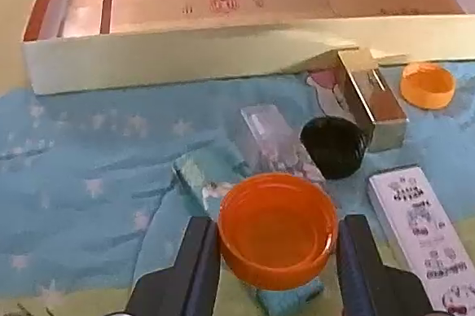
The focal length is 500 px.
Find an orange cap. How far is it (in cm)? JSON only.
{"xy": [278, 224], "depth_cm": 12.1}
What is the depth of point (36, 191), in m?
0.195
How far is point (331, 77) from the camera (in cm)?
27.4
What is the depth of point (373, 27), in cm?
26.9
